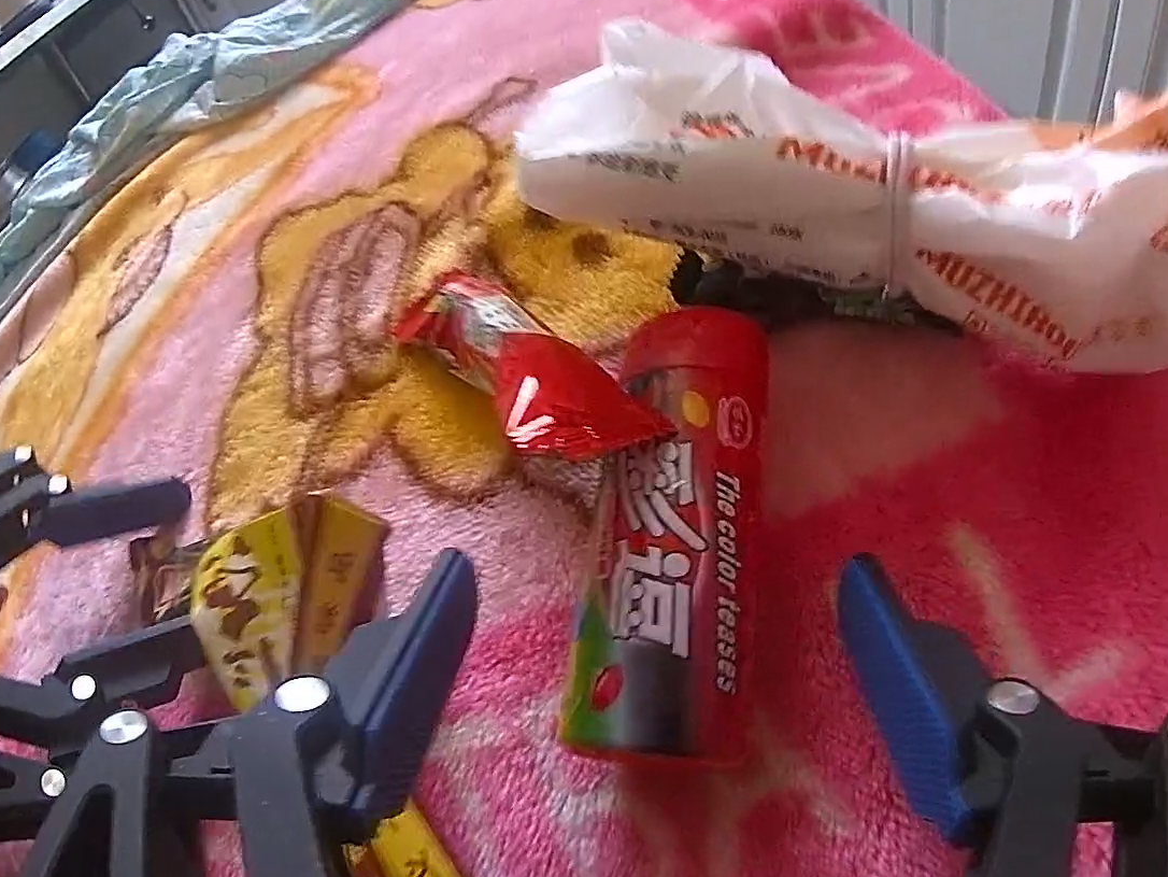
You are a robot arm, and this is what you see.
<question>In the real world, how wide is the red candy tube at <660, 675>?</question>
<answer>Around 2.8 centimetres.</answer>
<question>Depth to the white tied plastic bag, please.</question>
<answer>Around 10.1 centimetres.</answer>
<question>what depth is the red candy tube at <660, 675> at</question>
<answer>Around 9.9 centimetres.</answer>
